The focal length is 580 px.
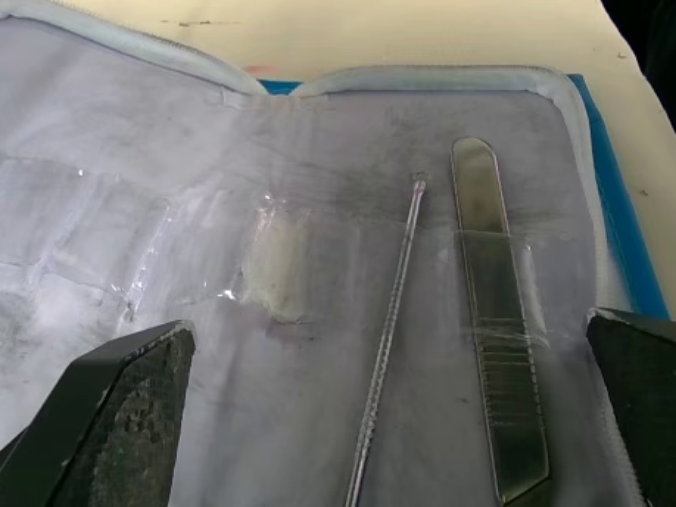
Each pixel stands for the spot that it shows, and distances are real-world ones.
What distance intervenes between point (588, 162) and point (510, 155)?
18 millimetres

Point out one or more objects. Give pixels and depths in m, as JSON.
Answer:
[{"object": "flat silver instrument", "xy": [497, 352], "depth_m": 0.102}, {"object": "thin probe", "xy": [376, 392], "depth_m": 0.098}]

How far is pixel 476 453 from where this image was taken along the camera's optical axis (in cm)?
9.0

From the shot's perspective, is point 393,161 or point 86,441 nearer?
point 86,441

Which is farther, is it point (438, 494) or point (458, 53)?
point (458, 53)

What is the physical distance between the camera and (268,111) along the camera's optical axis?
0.160 meters

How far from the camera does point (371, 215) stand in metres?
0.130

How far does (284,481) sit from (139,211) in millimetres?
69

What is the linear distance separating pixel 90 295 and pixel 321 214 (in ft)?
0.167

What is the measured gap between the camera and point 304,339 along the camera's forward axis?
10.6cm

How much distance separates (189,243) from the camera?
0.122 meters

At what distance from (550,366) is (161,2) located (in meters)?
0.219

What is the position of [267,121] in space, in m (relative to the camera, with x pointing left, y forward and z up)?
(0.019, 0.157, 0.035)

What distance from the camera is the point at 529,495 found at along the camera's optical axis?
0.084 meters

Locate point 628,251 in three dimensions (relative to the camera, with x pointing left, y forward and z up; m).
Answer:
(-0.061, 0.122, 0.000)

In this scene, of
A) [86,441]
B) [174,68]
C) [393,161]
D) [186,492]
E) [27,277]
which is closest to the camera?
[86,441]

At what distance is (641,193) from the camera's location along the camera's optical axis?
0.451 ft

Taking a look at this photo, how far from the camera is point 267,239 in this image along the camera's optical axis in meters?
0.125
